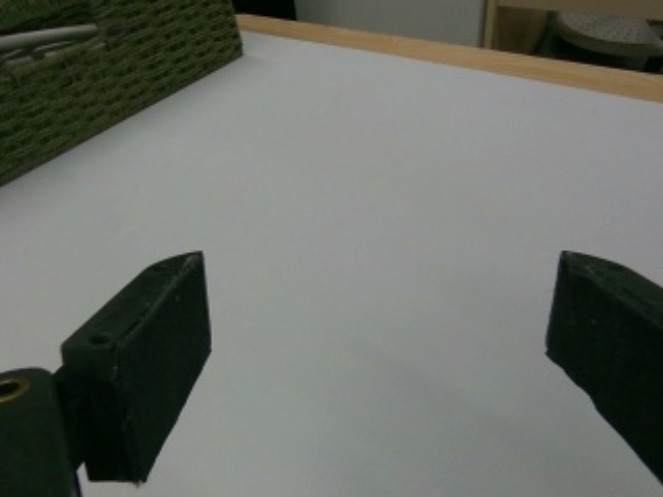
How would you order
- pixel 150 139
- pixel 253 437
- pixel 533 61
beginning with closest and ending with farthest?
pixel 253 437 → pixel 150 139 → pixel 533 61

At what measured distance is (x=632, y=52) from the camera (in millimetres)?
1497

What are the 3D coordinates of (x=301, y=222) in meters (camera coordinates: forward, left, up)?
(0.293, 0.019, 0.017)

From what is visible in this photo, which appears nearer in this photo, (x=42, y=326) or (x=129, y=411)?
(x=129, y=411)

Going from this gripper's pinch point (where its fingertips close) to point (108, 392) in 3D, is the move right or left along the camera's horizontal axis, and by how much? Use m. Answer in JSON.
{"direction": "left", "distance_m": 0.043}

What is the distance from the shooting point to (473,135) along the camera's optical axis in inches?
13.33

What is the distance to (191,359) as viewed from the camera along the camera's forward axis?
9.1cm

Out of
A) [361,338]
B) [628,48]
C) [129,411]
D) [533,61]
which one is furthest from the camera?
[628,48]

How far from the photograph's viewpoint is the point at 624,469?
0.544ft

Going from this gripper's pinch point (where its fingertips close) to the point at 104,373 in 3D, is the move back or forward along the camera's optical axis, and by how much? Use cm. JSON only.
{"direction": "back", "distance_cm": 4.7}

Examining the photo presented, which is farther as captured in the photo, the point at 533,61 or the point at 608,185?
the point at 533,61

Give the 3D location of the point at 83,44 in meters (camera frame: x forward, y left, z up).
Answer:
(0.385, 0.211, 0.174)

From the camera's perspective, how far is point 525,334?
0.21 m

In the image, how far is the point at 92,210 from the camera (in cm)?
33.4

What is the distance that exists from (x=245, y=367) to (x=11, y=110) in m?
0.31

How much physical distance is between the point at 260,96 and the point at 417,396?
1.093ft

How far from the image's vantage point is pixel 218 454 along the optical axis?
191 millimetres

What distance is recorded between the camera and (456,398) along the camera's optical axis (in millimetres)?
195

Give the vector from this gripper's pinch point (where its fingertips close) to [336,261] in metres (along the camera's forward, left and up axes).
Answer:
(0.152, 0.008, -0.001)

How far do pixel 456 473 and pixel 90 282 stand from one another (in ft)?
0.76

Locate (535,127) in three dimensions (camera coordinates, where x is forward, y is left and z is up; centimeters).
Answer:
(33.5, -15.4, 9.1)

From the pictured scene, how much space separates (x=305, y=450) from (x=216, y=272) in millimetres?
123

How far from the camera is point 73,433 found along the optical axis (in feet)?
0.22

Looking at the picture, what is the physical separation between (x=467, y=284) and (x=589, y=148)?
6.16 inches

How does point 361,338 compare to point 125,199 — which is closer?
point 361,338

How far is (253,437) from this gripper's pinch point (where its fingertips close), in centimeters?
12.0

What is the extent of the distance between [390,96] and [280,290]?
23.0cm
